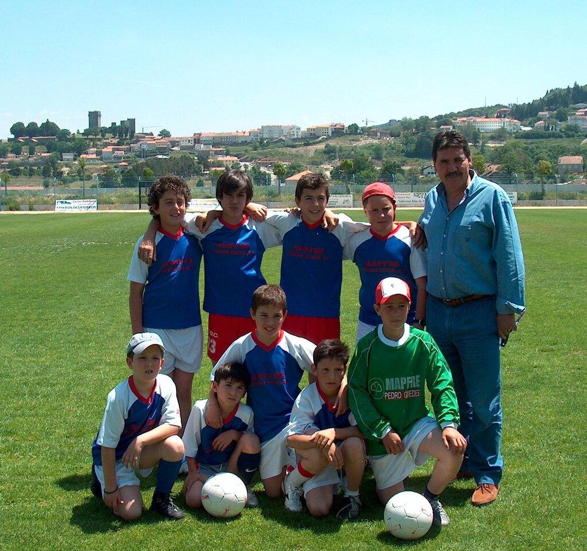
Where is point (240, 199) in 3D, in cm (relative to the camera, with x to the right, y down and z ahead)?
(-40, -57, 500)

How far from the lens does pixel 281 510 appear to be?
4.23 m

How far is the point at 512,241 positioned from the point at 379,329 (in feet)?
3.31

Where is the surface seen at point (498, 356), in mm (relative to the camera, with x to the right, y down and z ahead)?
(1370, 544, 4473)

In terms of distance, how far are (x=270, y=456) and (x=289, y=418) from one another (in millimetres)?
276

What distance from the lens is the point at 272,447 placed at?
4477 millimetres

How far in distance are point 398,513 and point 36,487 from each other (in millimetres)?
2392

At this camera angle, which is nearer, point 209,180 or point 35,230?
point 35,230

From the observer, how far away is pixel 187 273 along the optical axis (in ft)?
16.6

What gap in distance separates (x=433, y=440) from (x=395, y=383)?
0.41m

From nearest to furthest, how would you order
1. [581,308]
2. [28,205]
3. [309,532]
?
[309,532] < [581,308] < [28,205]

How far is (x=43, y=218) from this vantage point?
122ft

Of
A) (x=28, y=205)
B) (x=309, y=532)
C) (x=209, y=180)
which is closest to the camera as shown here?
(x=309, y=532)

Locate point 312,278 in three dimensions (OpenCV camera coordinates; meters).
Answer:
(0.15, 0.02, 5.12)

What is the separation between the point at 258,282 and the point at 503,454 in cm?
225

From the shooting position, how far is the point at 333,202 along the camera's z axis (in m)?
46.9

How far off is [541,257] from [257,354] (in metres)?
13.8

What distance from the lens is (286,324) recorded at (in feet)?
17.1

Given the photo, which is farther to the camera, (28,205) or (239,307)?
(28,205)

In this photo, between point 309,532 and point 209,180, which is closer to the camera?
point 309,532

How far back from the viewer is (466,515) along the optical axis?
4074 mm

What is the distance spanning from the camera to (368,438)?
416 centimetres

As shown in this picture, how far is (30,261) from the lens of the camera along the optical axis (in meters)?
17.1
